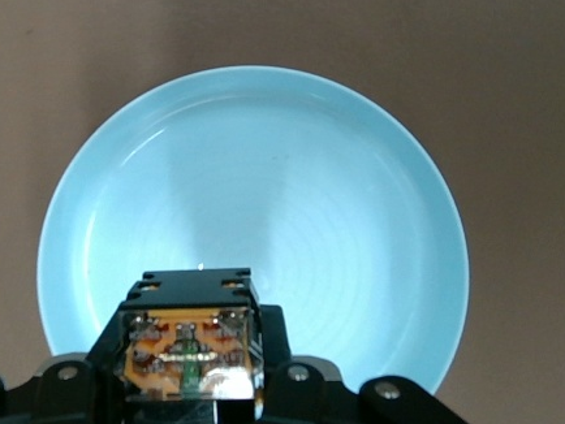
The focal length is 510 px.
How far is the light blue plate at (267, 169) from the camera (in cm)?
21.9
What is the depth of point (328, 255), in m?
0.23
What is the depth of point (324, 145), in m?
0.23
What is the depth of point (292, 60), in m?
0.23
